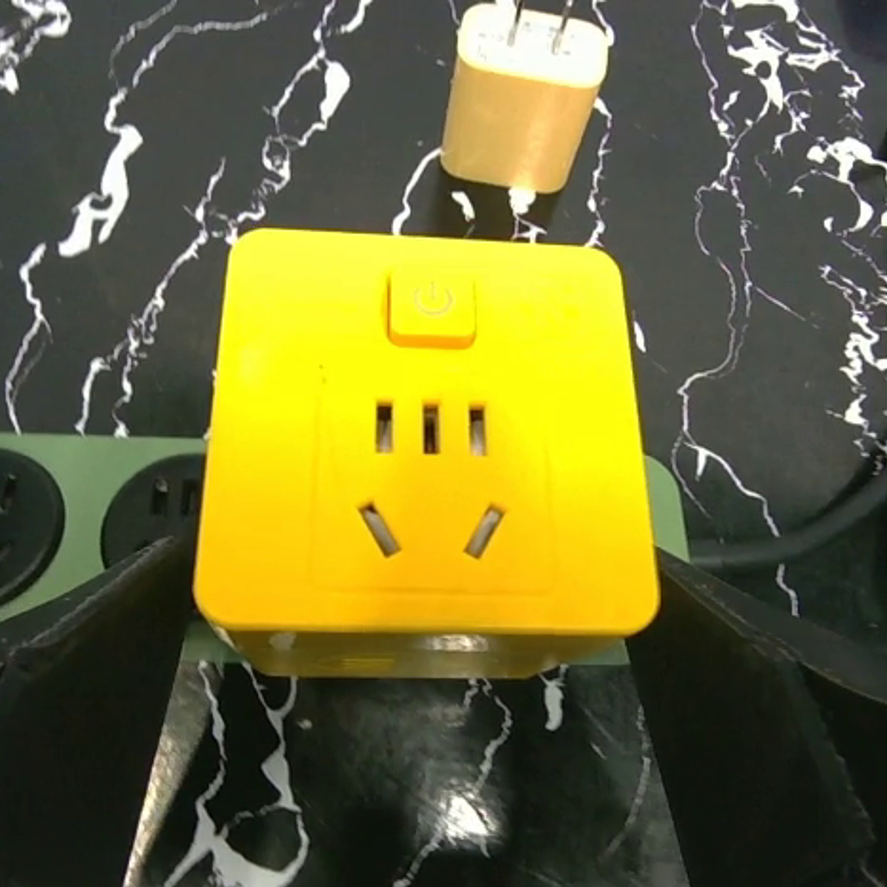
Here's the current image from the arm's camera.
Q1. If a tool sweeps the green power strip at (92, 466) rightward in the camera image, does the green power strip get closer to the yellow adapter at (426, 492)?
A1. Yes

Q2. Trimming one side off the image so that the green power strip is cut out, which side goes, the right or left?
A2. Left

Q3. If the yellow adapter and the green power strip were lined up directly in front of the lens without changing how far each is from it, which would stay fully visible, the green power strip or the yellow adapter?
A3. The yellow adapter

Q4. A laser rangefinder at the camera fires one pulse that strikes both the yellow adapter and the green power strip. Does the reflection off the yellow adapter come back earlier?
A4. Yes

